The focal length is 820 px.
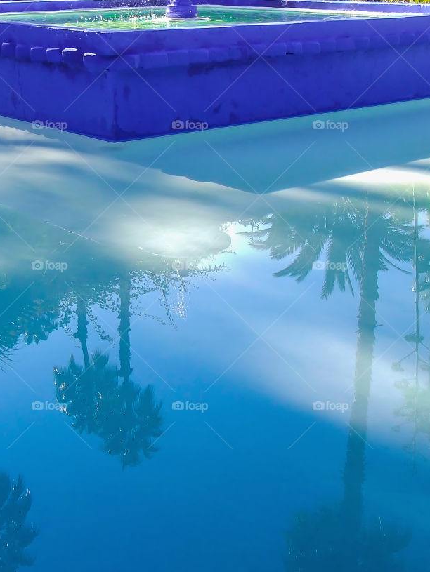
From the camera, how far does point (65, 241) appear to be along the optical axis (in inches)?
123

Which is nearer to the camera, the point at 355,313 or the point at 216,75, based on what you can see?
the point at 355,313

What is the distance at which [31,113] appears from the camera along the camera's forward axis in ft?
16.9

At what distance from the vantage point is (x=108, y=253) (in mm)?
2998

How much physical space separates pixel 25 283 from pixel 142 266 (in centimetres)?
42

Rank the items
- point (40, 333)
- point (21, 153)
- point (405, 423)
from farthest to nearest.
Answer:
1. point (21, 153)
2. point (40, 333)
3. point (405, 423)

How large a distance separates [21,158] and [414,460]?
3.07m

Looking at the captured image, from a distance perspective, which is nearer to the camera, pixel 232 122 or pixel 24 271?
pixel 24 271

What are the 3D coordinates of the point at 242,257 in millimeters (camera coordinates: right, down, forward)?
(98, -106, 3005)

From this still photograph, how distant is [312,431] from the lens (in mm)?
1939

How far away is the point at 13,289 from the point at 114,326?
43 cm

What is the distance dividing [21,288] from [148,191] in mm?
1199

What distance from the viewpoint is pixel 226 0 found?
995cm

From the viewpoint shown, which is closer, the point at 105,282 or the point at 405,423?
the point at 405,423

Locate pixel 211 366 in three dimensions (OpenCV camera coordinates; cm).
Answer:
(-1, 21, 223)

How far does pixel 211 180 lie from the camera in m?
3.96

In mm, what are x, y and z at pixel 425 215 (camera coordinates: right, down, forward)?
(895, -301, 3531)

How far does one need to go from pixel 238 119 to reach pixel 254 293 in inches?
107

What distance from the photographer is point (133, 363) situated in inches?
88.4

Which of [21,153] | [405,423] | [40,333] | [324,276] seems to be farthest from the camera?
[21,153]

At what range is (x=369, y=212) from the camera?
140 inches

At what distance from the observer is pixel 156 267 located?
288 centimetres

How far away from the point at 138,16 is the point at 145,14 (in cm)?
34
